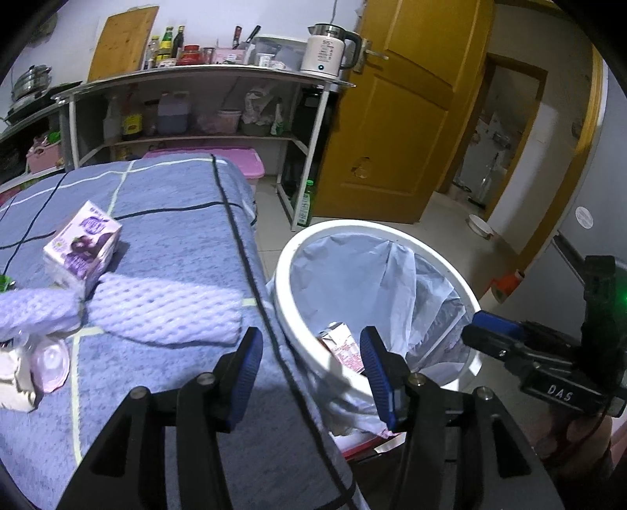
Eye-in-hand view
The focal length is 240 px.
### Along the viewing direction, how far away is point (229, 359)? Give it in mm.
89 millimeters

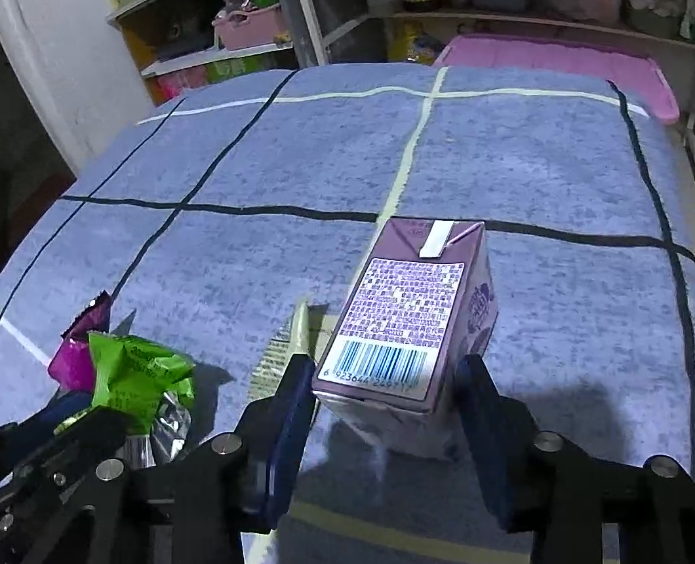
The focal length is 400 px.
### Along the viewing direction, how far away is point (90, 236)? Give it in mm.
305 millimeters

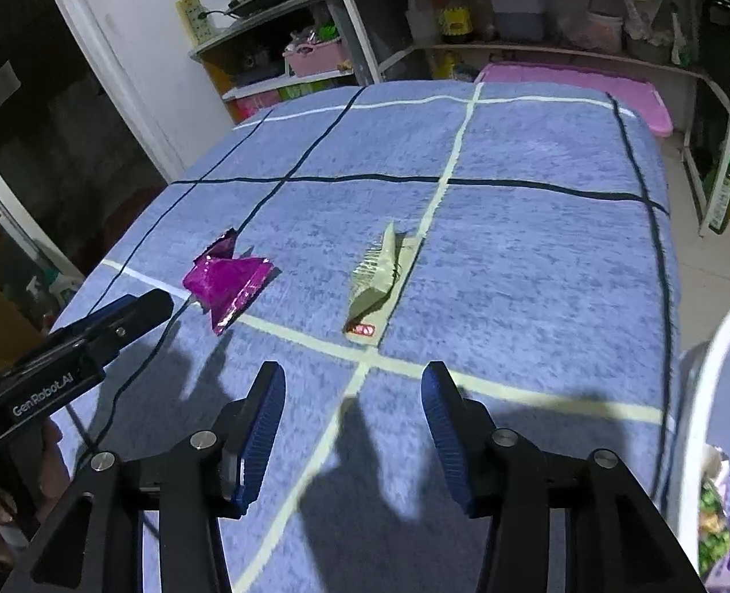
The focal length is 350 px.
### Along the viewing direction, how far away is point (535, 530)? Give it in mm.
49 millimeters

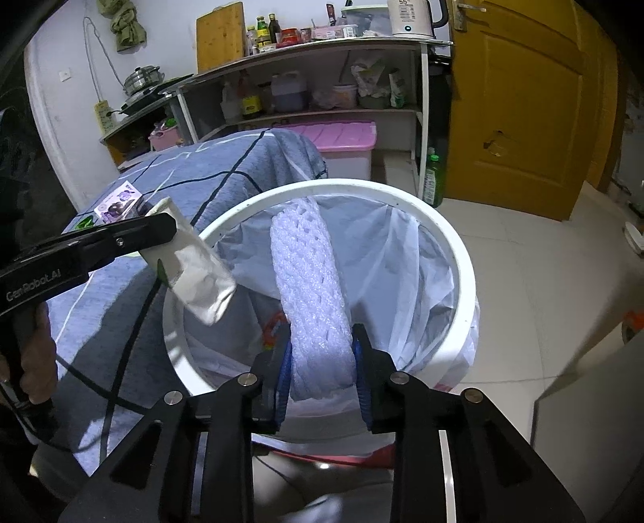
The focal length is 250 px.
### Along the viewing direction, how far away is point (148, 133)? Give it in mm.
1013 millimeters

